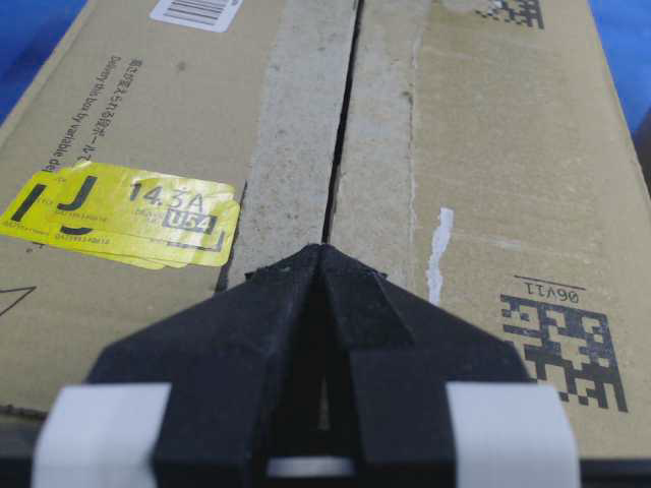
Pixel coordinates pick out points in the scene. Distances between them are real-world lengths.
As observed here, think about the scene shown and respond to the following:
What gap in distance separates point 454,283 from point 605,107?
0.097 m

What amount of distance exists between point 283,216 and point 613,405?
0.101m

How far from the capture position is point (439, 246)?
18.2cm

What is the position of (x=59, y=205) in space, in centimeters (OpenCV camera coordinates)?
(-6.8, -0.9, 17.2)

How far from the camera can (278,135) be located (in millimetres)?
195

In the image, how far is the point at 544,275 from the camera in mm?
181

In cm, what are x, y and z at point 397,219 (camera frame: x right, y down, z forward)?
(2.3, -0.6, 18.5)

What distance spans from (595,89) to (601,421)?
12.2cm

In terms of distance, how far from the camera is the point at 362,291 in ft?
0.360

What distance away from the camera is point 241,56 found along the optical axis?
21.4 centimetres

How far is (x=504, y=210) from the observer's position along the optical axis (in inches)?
7.47

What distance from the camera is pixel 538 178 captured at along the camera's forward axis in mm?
197

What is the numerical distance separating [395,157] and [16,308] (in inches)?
4.43

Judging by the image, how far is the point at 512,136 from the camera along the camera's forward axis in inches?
8.10

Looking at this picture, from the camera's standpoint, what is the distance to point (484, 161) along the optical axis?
19.8cm

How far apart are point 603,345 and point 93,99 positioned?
162 mm

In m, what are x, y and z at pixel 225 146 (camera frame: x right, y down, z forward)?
(-0.026, -0.027, 0.191)
